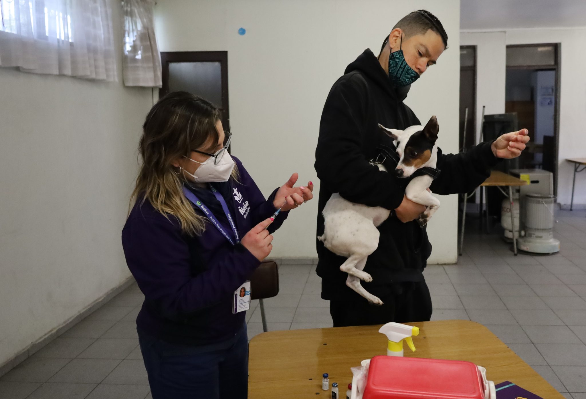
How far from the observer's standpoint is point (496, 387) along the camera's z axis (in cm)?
110

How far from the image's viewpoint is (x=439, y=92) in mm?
4598

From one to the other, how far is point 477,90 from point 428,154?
6941 millimetres

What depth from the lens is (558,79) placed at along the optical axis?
758 cm

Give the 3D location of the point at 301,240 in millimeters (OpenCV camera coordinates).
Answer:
(89, 433, 4945)

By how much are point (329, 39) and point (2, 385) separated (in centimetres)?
385

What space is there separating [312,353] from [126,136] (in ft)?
11.5

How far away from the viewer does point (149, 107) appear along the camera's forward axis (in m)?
4.82

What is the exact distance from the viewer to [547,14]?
661cm

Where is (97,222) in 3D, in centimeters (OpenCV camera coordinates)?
(-157, 19, 377)

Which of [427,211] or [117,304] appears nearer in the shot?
[427,211]

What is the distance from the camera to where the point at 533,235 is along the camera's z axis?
5.14m

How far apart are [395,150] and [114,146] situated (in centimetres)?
324

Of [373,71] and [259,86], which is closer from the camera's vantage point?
[373,71]

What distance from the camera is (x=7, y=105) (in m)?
2.77

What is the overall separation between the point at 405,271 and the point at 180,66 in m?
4.05

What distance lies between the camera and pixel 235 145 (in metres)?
4.86

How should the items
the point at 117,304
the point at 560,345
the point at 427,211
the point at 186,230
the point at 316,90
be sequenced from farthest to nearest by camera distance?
the point at 316,90, the point at 117,304, the point at 560,345, the point at 427,211, the point at 186,230

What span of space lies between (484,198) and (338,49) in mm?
4417

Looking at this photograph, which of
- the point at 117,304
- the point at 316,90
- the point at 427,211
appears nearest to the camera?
the point at 427,211

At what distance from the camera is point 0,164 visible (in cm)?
271

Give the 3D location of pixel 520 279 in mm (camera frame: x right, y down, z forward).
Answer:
(2088, 731, 4320)

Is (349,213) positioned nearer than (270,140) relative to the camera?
Yes
